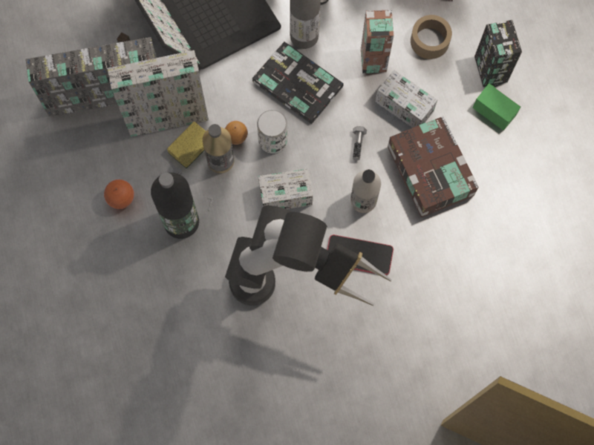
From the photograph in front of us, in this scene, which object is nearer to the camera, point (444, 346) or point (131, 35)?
point (444, 346)

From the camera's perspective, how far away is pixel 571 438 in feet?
5.952

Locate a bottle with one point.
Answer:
(175, 205)

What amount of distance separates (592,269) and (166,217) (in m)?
1.031

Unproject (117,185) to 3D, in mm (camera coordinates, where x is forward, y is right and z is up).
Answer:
(2432, -433, 91)

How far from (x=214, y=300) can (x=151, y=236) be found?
0.224 metres

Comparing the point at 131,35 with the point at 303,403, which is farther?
the point at 131,35

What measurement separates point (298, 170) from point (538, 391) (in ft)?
2.529

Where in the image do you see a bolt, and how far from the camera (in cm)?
[358,141], 251.0 cm

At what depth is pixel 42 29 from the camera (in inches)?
103.46

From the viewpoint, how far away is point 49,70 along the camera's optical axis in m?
2.367

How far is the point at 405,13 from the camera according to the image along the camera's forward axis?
104.09 inches

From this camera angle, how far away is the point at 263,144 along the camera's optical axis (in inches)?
97.82

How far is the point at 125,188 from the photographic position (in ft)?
7.986

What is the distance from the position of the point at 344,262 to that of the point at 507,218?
56.1 cm

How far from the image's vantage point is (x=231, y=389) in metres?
2.352

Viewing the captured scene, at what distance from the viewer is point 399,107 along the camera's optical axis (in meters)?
2.499

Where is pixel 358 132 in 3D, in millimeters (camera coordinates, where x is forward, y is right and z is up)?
(2518, 153, 225)
